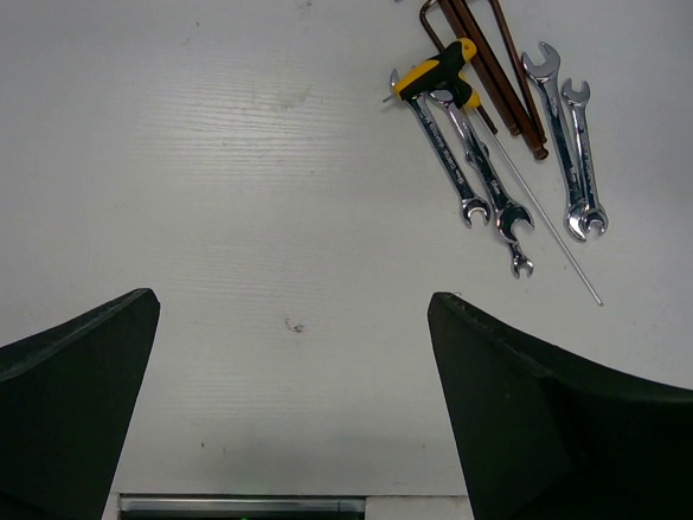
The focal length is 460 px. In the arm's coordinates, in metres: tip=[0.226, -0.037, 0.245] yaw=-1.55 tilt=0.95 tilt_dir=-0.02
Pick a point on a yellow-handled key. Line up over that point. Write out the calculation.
Yellow-handled key: pixel (438, 70)
Where the gripper would land: (286, 286)
Gap right in the image ≈ 0.120 m
Gap up in the image ≈ 0.172 m
Image right, in the arm's axes = (cos(yaw), sin(yaw)) = (cos(-1.55), sin(-1.55)) = (0.021, -1.000)
Image up, in the arm's axes = (-sin(yaw), cos(yaw)) = (1.000, 0.021)
Move = gap right × image right + gap up × image up = 0.120 × (0.021, -1.000) + 0.172 × (1.000, 0.021) = (0.175, -0.116) m
Goal = tip + move = (0.226, -0.037) + (0.175, -0.116) = (0.401, -0.153) m
Distance to move = √(0.175² + (-0.116)²) = 0.210 m
Lined up before moving (within 0.02 m)? 0.210 ≥ 0.02, so no
